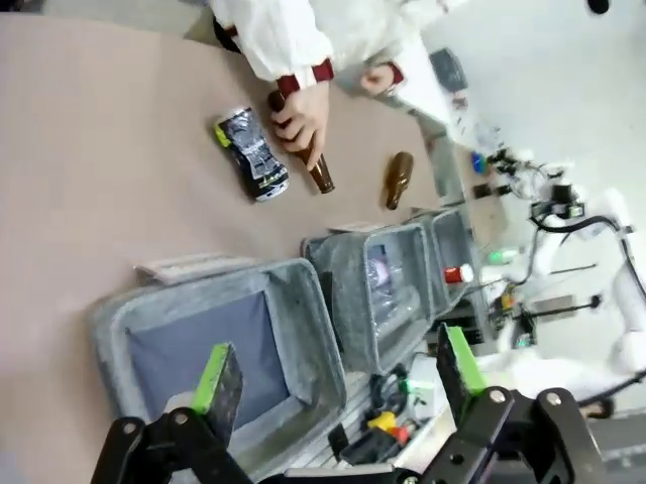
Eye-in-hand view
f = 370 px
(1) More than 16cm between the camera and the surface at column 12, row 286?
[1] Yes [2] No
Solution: [1]
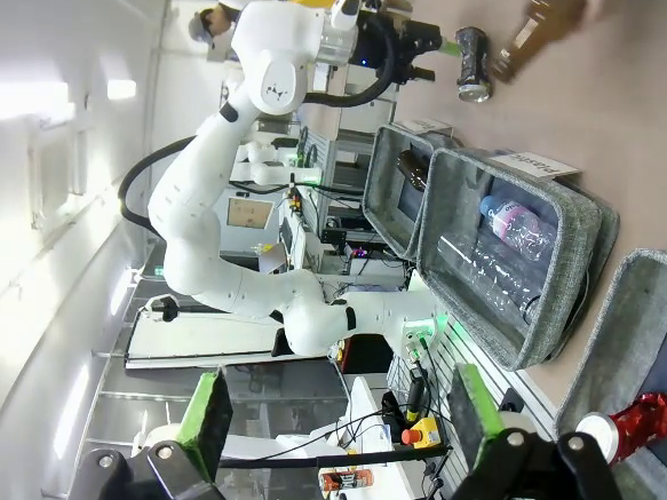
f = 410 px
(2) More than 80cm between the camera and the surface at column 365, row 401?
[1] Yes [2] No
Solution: [1]
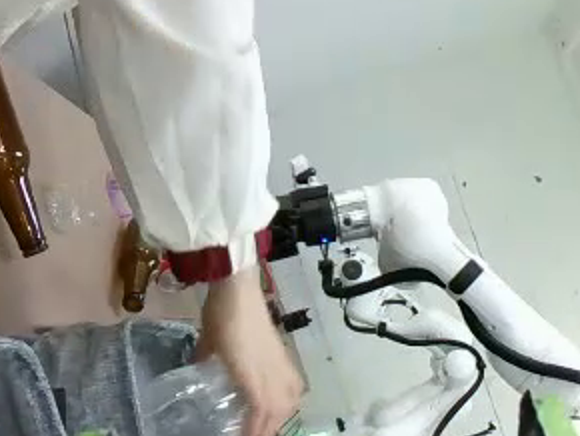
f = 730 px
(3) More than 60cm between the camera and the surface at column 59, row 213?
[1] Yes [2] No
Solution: [1]
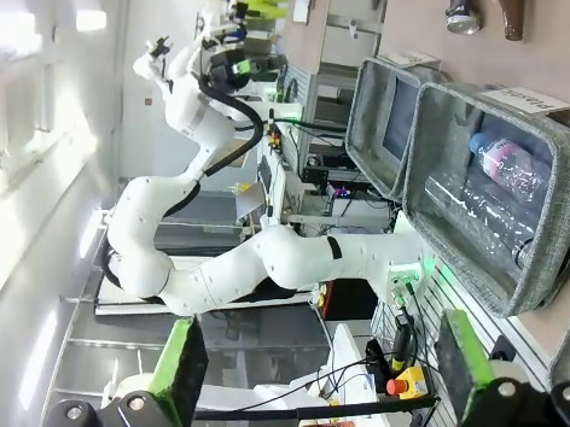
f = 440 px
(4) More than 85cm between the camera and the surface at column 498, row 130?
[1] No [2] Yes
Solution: [1]
